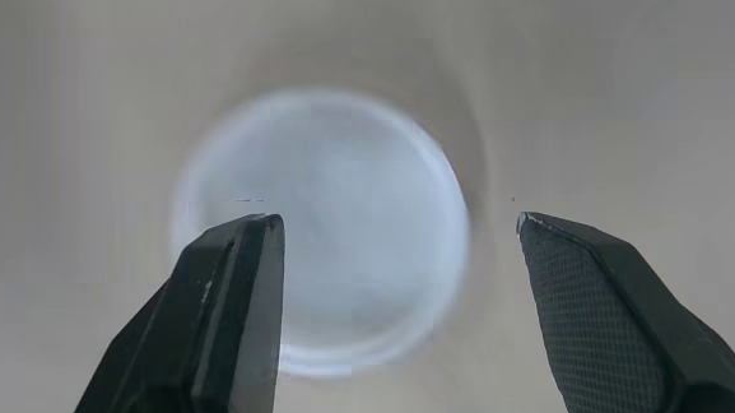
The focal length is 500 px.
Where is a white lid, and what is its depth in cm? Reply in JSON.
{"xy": [364, 190], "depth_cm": 12.6}
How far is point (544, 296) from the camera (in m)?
0.091
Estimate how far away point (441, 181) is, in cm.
12.8
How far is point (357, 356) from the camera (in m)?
0.121
